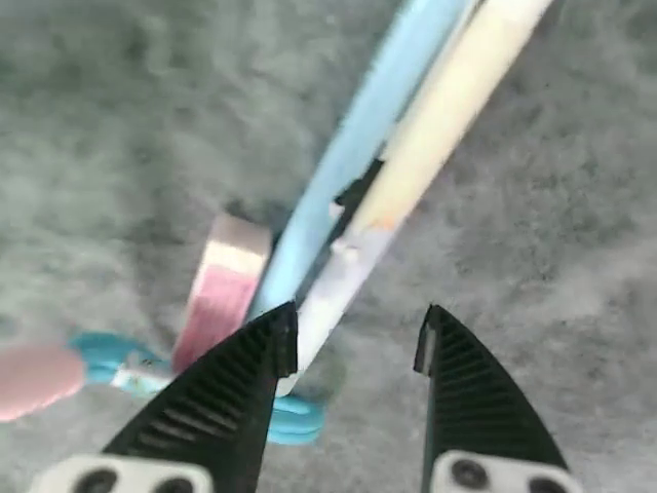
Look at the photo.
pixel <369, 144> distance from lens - 0.112 metres
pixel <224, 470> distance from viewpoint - 0.077 metres
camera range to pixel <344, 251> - 0.123 metres
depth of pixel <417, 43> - 0.100 metres
